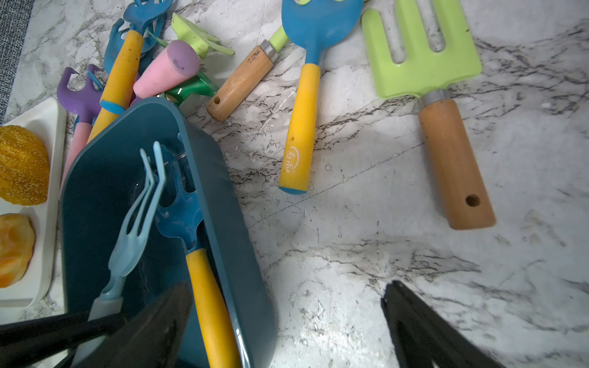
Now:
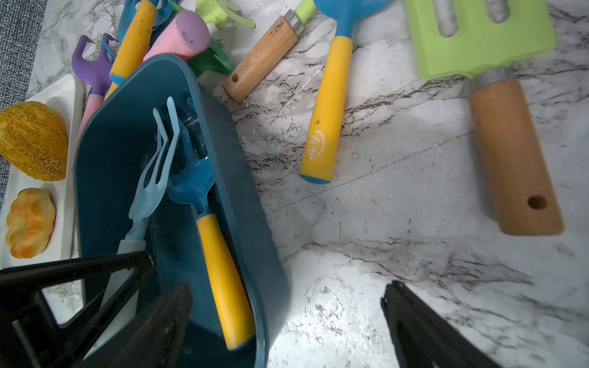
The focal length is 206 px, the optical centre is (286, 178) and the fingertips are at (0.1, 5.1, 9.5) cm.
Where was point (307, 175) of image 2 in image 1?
[285, 187]
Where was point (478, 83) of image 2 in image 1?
[424, 102]
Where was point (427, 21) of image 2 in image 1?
[382, 50]
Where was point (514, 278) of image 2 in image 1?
[465, 268]
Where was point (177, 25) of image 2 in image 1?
[168, 54]
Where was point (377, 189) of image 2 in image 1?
[348, 197]
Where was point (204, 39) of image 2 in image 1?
[194, 66]
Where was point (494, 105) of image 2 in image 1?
[436, 120]
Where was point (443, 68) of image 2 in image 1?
[396, 90]
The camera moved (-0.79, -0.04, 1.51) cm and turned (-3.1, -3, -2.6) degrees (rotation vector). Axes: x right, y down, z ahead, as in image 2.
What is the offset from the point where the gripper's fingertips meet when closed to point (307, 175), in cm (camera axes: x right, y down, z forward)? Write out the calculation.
Match in image 1: (285, 187)
Lens distortion: small
Corrected for the turn = (285, 187) rotated by (3.1, 3, 2.6) degrees = (296, 176)
Shift in x = 296 − 307 = -11 px
Pixels from centre = 296 − 286 = 10 px
Depth = (focal length × move right − pixels from centre × move ahead) / shift = (206 × (-0.79) − 10 × 1.51) / (-11) = (-162.74 − 15.1) / (-11) = -177.84 / (-11) = 16.2 cm
Right of the camera = (x − centre x) × depth / focal length = (307 − 286) × 16.2 / 206 = 1.7 cm
Down from the camera = (y − centre y) × depth / focal length = (175 − 178) × 16.2 / 206 = -0.2 cm
From the fingertips = (right, down, depth) − fingertips = (1.7, -0.2, 16.2) − (0.1, 5.1, 9.5) = (1.6, -5.3, 6.7) cm
Is that point where the fingertips would close? no
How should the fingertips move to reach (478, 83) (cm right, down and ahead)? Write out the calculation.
Match in image 1: (424, 102)
Lens distortion: small
Corrected for the turn = (424, 102) rotated by (3.1, 3, 2.6) degrees = (447, 93)
Shift in x = 447 − 478 = -31 px
Pixels from centre = 447 − 286 = 161 px
Depth = (focal length × move right − pixels from centre × move ahead) / shift = (206 × (-0.79) − 161 × 1.51) / (-31) = (-162.74 − 243.11) / (-31) = -405.85 / (-31) = 13.1 cm
Right of the camera ≈ 12.2 cm
Down from the camera ≈ -5.6 cm
From the fingertips = (right, down, depth) − fingertips = (12.2, -5.6, 13.1) − (0.1, 5.1, 9.5) = (12.1, -10.7, 3.6) cm
Is that point where the fingertips would close? no
